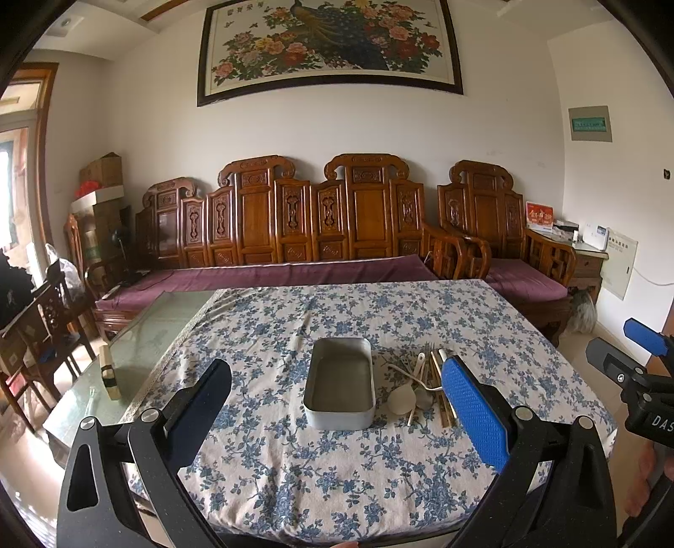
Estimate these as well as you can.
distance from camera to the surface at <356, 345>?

22.5 inches

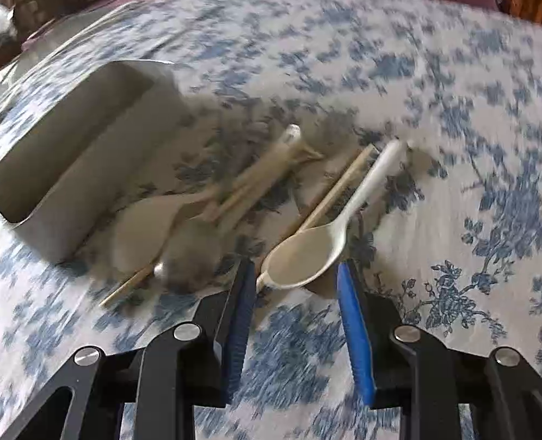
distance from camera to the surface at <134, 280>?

8.3 inches

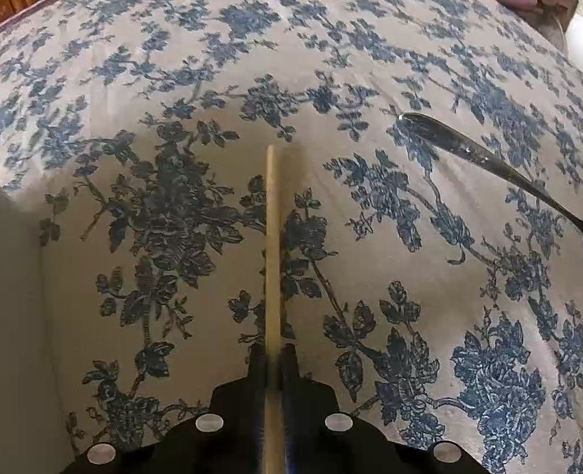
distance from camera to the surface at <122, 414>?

4.6 inches

